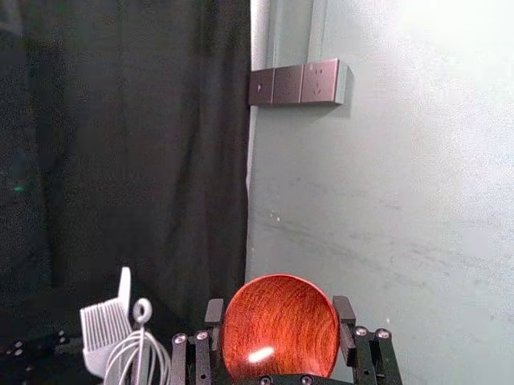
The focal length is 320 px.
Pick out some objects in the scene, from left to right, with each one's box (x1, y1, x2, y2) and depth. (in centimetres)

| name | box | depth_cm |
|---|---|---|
| black curtain | [22, 0, 250, 330] | 74.8 |
| white slotted spatula | [80, 267, 132, 379] | 23.9 |
| wall socket panel | [249, 59, 348, 106] | 67.5 |

